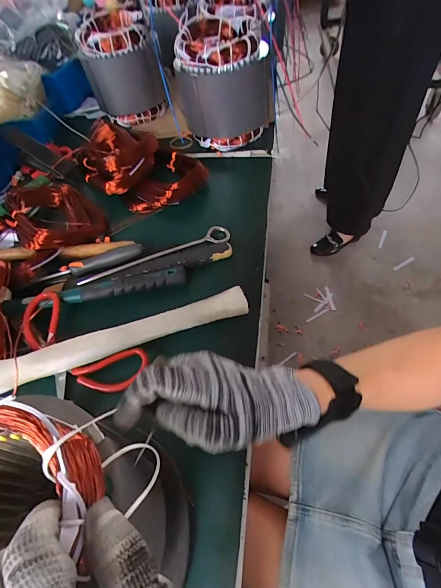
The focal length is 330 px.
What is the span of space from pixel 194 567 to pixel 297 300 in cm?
106.8

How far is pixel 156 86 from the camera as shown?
65.3 centimetres

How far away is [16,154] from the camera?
0.632 metres

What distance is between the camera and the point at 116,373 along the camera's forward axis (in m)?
0.388

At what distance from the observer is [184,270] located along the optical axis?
17.85 inches

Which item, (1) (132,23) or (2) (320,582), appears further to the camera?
(1) (132,23)

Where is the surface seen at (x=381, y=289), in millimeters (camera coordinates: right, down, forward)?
(635, -18, 1306)

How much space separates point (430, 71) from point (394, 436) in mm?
1242

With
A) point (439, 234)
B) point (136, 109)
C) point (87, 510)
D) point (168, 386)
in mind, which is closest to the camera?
point (87, 510)

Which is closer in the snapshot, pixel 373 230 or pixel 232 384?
pixel 232 384

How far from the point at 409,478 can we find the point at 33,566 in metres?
0.442

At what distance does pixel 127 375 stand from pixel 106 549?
242 mm

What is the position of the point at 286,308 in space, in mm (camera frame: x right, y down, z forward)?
(252, 56, 1256)

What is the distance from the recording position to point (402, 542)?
0.354 m

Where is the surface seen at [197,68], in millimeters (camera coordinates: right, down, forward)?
(-35, -344, 504)

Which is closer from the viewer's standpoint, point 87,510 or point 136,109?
point 87,510

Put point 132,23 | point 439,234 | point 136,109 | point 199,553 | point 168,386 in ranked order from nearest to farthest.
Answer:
1. point 168,386
2. point 199,553
3. point 132,23
4. point 136,109
5. point 439,234

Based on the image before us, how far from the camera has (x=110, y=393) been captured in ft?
1.232

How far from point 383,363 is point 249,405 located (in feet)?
0.477

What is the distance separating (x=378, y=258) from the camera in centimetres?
134.5

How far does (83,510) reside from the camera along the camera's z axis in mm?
165

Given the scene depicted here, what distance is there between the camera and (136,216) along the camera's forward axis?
546 millimetres

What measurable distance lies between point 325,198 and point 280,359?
88.0 cm
